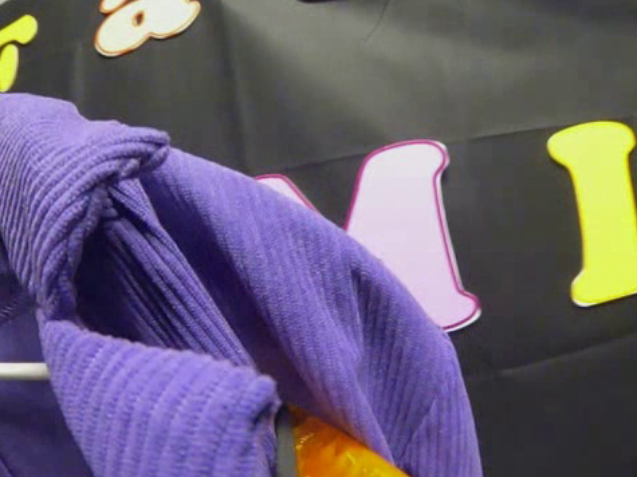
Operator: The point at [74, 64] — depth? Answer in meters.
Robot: approx. 0.674m
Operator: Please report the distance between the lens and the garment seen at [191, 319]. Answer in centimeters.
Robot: approx. 8.7cm
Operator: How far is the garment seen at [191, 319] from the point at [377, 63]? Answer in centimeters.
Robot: approx. 60.7cm
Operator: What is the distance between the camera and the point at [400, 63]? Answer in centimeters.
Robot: approx. 58.7cm
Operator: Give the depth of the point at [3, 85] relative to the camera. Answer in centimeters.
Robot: approx. 70.3cm
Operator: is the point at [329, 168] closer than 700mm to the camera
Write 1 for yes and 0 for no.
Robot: 1
